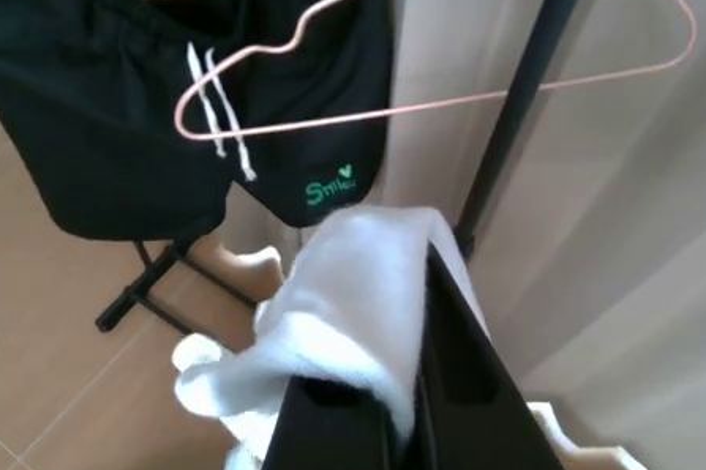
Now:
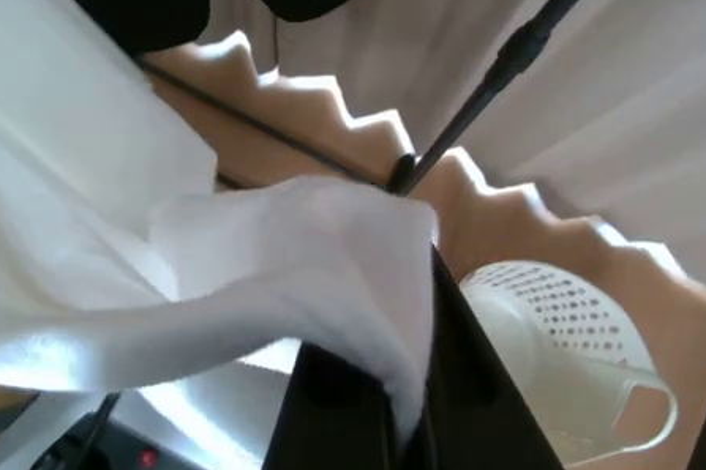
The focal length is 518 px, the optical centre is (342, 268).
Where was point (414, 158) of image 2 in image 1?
hidden
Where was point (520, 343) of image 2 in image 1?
out of view
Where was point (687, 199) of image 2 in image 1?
[704, 429]
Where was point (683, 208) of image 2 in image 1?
[703, 441]
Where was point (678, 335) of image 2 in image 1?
out of view
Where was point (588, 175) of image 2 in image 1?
[596, 397]
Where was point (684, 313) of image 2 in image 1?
out of view
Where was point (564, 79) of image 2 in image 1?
[551, 298]
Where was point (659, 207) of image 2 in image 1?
[678, 437]
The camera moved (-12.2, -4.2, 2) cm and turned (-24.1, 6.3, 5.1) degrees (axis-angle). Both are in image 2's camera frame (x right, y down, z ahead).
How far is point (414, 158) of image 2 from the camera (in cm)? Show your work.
In image 1: hidden, so can't triangulate
Estimated depth: about 131.7 cm
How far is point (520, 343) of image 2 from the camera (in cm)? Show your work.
In image 1: out of view, so can't triangulate
Estimated depth: about 128.9 cm
